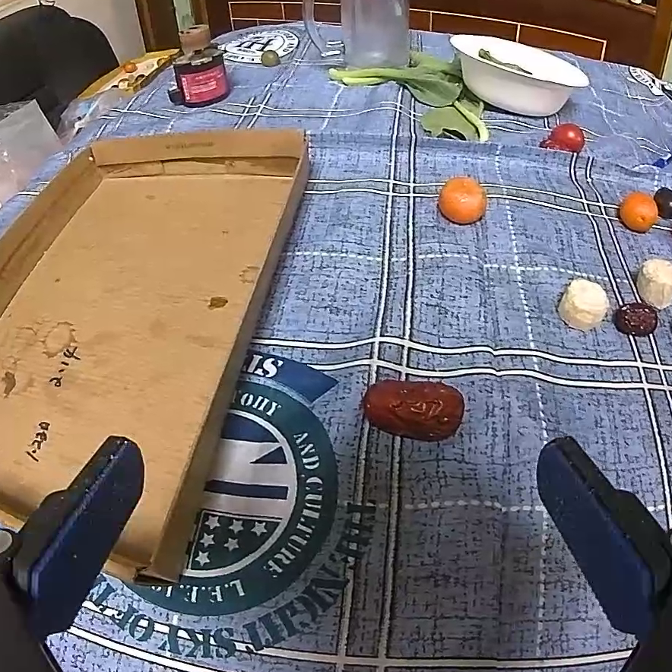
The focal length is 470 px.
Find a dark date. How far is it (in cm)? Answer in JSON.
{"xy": [413, 410], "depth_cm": 19.5}
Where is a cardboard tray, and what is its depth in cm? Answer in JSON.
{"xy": [109, 314], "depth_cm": 26.1}
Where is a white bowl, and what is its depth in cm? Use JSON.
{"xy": [540, 94], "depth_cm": 38.9}
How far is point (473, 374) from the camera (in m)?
0.227
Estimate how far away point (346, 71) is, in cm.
48.2
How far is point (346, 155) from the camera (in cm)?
37.1
